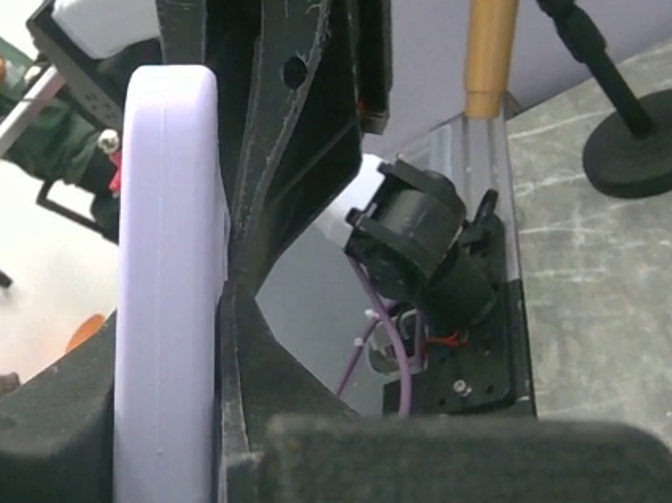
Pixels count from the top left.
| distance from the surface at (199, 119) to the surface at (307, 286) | 71.0 centimetres. |
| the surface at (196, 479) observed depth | 8.1 centimetres. |
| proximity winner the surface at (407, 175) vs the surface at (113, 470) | The surface at (113, 470). |
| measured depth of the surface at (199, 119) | 9.5 centimetres. |
